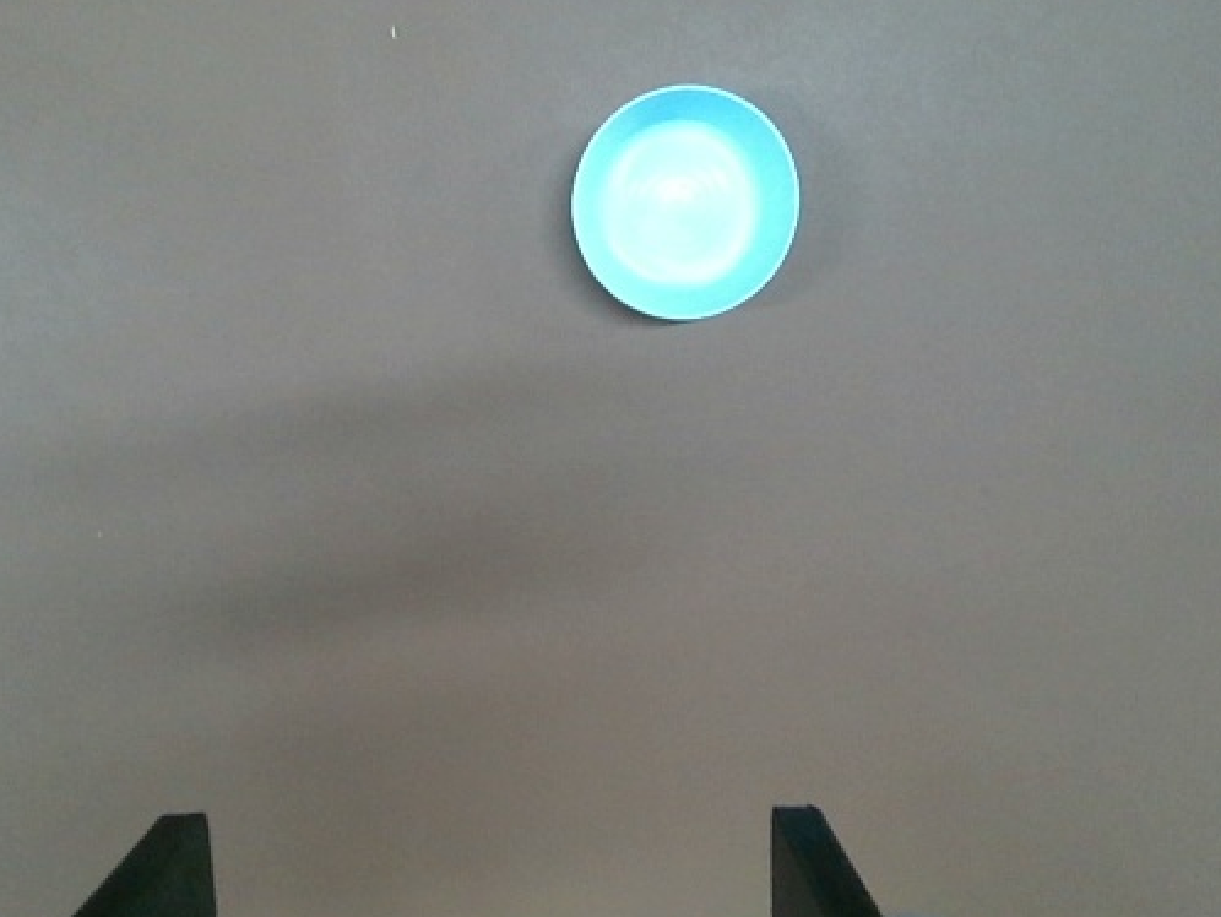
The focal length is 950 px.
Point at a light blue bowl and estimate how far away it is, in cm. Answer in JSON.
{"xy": [687, 182], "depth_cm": 52.9}
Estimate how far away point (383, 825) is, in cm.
64.6
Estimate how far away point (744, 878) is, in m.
0.644
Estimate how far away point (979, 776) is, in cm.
61.7
